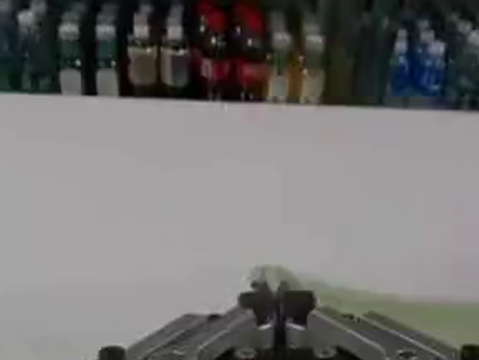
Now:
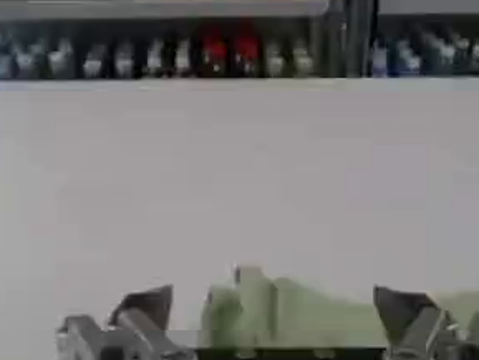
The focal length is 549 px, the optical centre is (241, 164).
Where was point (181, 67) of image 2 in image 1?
[173, 38]
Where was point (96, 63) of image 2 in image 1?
[74, 29]
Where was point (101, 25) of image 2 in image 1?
out of view
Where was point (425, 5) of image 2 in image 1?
out of view
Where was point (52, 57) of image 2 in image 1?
[21, 16]
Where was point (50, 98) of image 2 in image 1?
[2, 122]
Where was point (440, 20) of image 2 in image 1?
out of view
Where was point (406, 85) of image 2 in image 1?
out of view
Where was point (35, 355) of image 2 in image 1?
out of view
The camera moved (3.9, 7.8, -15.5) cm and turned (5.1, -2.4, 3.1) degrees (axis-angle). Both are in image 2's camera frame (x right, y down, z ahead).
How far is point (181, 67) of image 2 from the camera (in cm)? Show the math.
Same point in image 1: (173, 38)
Lens distortion: small
With the camera's turn undone = (173, 38) rotated by (-5.1, 2.4, -3.1) degrees = (192, 92)
Parallax in y = 92 - 67 = 25 px
Pixels from centre = 92 - 164 = -72 px
Depth = (focal length · move down - pixels from centre · move ahead) / parallax = (549 · 7.8 - (-72) · (-15.5)) / 25 = (4282.2 - 1116) / 25 = 3166.2 / 25 = 126.6 cm
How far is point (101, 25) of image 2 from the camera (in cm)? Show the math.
Same point in image 1: out of view, so can't triangulate
Depth ≈ 144.9 cm
